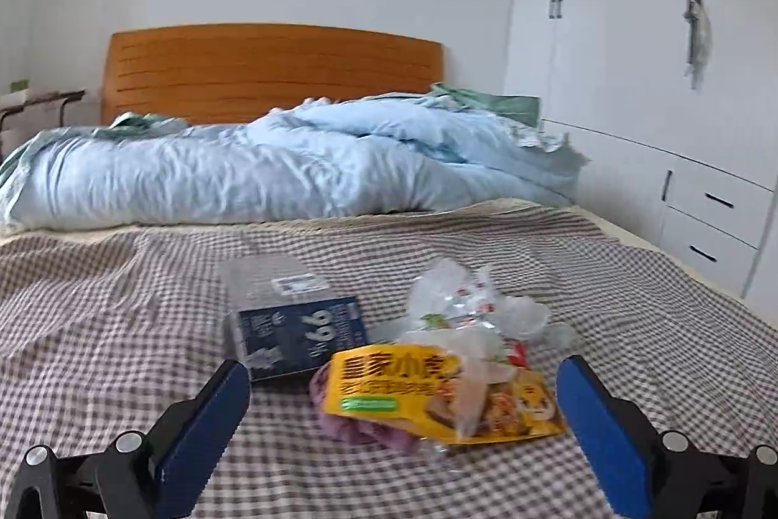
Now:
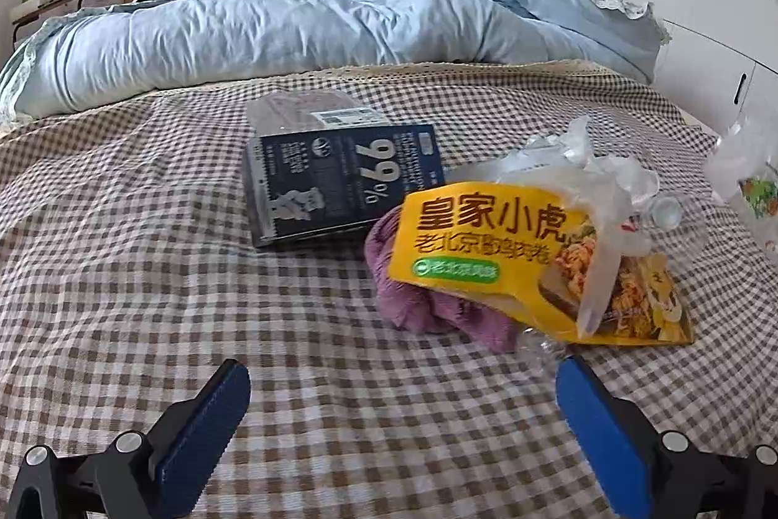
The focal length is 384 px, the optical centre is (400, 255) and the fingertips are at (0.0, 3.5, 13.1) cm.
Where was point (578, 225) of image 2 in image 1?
[454, 366]
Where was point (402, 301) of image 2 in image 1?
[336, 423]
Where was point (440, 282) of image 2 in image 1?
[358, 413]
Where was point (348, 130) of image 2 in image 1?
[297, 306]
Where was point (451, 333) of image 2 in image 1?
[373, 443]
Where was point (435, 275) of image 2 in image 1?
[354, 409]
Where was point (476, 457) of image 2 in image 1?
[386, 517]
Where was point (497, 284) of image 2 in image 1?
[396, 412]
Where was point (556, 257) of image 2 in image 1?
[438, 390]
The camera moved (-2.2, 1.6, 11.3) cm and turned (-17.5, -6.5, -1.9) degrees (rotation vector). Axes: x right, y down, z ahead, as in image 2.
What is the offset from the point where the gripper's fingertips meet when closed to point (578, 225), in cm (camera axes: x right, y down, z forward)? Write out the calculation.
Match in image 1: (454, 366)
Lens distortion: too large to triangulate
Depth: about 20.4 cm
Right of the camera: about 10.2 cm
Down from the camera: about -1.7 cm
From the fingertips = (right, down, depth) - fingertips = (10.2, -1.7, 20.4) - (0.0, 3.5, 13.1) = (10.2, -5.2, 7.3) cm
Would closing now pinch that exact spot? no
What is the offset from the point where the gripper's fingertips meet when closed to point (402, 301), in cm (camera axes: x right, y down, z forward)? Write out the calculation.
Match in image 1: (336, 423)
Lens distortion: too large to triangulate
Depth: about 20.1 cm
Right of the camera = (x - centre x) * depth / focal length = (402 - 400) * 20.1 / 384 = 0.1 cm
Down from the camera = (y - centre y) * depth / focal length = (301 - 255) * 20.1 / 384 = 2.4 cm
From the fingertips = (right, down, depth) - fingertips = (0.1, 2.4, 20.1) - (0.0, 3.5, 13.1) = (0.1, -1.1, 7.0) cm
Would closing now pinch that exact spot? no
